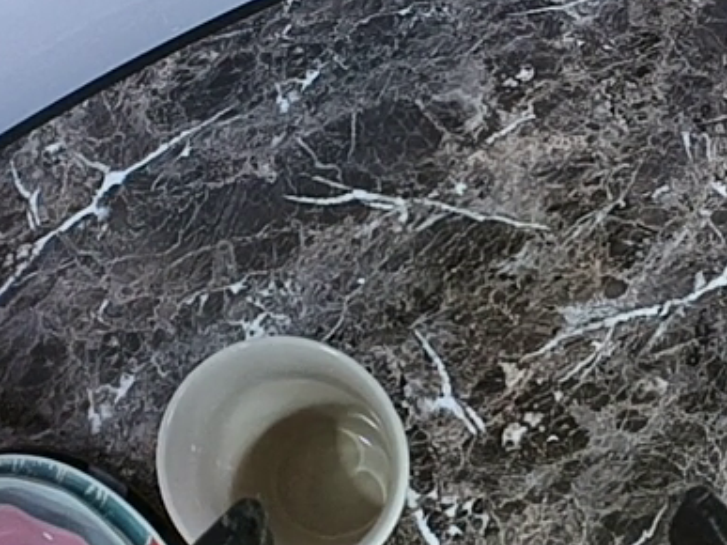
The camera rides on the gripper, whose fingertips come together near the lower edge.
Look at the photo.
The remaining forward travel before the fingers are even with the mug at (x=280, y=420) is 0.16 metres.
With respect to the fingers, the mug at (x=280, y=420) is located on the left.
